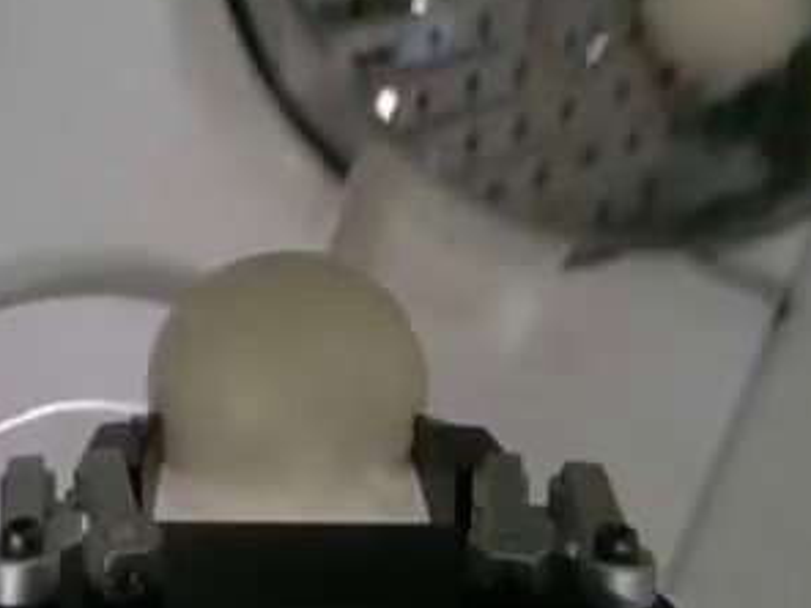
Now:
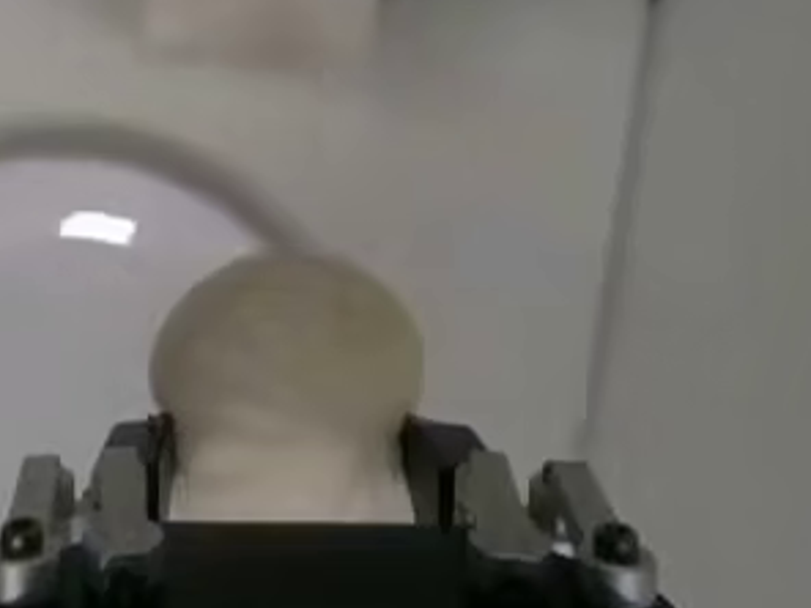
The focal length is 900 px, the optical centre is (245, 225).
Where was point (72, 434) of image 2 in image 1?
hidden
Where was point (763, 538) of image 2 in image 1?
out of view
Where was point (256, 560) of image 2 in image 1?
on the gripper
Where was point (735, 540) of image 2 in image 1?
out of view
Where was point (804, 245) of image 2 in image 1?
out of view
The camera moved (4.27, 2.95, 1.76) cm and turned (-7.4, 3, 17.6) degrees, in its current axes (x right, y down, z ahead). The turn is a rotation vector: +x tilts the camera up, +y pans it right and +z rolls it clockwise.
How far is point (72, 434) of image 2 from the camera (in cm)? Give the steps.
In image 1: hidden, so can't triangulate
Depth by eye ≈ 45.9 cm
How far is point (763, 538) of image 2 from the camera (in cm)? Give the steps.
In image 1: out of view, so can't triangulate
Depth by eye ≈ 40.8 cm
